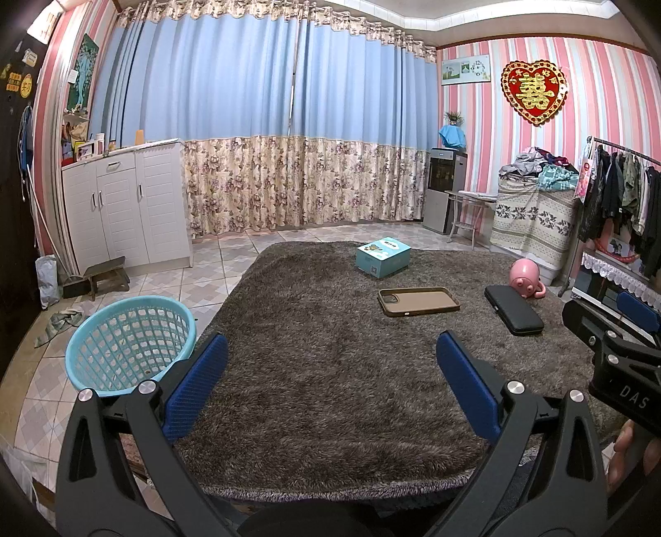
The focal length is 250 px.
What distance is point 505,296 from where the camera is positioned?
418 mm

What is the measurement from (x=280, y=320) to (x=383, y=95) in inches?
115.08

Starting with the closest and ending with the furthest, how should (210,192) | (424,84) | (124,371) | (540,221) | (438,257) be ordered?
(124,371)
(438,257)
(540,221)
(210,192)
(424,84)

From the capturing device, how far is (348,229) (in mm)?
2709

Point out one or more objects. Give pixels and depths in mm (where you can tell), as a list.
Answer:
- water dispenser (444, 190)
- light blue mesh basket (130, 338)
- black case (513, 314): 362 mm
- pink pig-shaped mug (526, 279): 427 mm
- low stool (105, 274)
- grey shaggy rug (322, 371): 281 mm

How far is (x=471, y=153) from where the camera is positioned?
2518mm

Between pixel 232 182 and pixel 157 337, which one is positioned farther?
pixel 232 182

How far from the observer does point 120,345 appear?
356 millimetres

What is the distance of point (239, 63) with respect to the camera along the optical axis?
1692 mm

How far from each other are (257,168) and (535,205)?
98.52 inches

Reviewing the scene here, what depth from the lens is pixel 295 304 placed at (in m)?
0.407

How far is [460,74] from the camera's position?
88.98 inches

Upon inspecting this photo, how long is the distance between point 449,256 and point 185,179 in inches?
84.33

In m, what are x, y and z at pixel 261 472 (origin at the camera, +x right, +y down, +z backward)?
(-0.058, 0.177, -0.157)

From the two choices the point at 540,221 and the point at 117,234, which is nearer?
the point at 117,234

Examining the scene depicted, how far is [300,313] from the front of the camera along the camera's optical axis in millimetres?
391

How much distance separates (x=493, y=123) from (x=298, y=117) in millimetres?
2157

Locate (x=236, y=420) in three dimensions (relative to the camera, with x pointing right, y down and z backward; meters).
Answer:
(-0.092, 0.155, -0.206)
